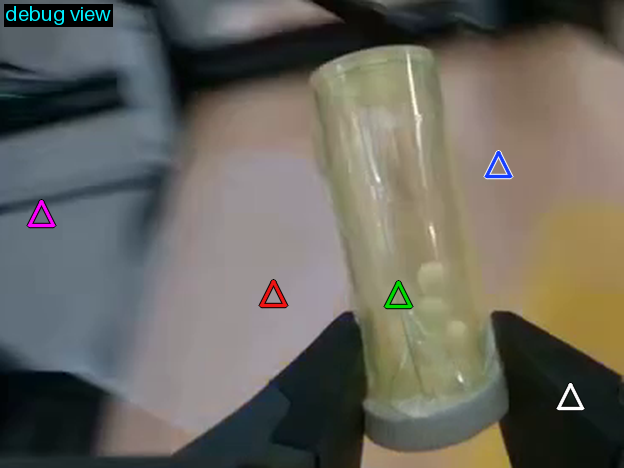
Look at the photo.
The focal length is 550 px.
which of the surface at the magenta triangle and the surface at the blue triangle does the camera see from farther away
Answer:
The surface at the magenta triangle
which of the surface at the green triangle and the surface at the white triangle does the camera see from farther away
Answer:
The surface at the green triangle
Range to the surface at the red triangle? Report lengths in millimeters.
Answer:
Approx. 403 mm
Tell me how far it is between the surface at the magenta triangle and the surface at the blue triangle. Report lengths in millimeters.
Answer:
Approx. 1789 mm
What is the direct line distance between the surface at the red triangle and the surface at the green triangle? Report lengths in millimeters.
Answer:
Approx. 310 mm
